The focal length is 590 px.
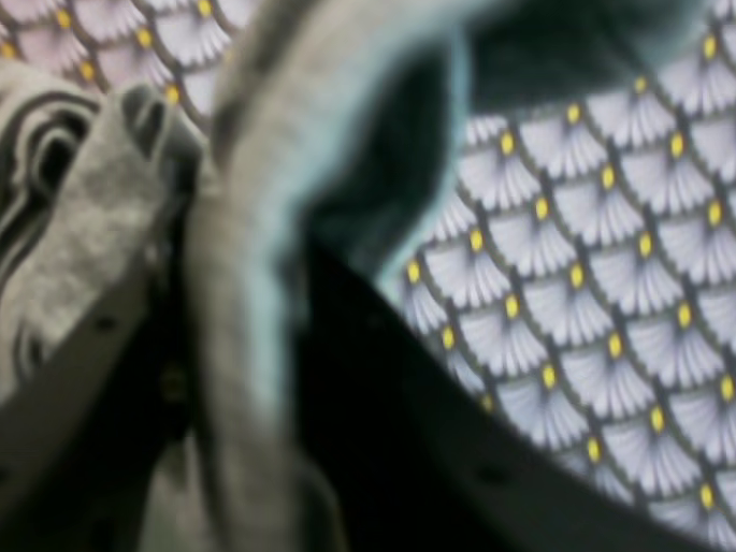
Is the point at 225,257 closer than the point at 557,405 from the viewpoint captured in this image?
Yes

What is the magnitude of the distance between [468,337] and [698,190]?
0.098 metres

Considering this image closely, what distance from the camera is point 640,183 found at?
9.52 inches

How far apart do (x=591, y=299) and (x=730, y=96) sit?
0.292 ft

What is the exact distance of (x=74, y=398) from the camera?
0.208 ft

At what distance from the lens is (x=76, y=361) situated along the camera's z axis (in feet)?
0.230

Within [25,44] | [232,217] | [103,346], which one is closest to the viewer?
[103,346]

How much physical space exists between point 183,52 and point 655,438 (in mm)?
231

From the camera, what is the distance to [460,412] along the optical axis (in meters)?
0.071

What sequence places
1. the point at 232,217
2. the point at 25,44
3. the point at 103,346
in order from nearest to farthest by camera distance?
the point at 103,346, the point at 232,217, the point at 25,44

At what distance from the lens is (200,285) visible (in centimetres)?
9.3

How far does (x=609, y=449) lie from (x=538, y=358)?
4.1 centimetres

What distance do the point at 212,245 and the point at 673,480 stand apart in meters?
0.210

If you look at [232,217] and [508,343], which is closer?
[232,217]

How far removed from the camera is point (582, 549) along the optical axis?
0.053 m

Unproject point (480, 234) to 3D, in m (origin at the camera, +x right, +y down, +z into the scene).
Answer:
(0.041, -0.016, 0.237)

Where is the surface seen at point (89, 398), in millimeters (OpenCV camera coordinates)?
(-32, 14, 64)

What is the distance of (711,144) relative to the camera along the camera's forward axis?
244 millimetres

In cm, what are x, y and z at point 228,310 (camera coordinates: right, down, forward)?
(-2.2, 0.6, 9.2)

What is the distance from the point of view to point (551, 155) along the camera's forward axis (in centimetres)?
24.0

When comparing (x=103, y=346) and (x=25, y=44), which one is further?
(x=25, y=44)

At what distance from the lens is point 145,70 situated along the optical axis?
227 mm
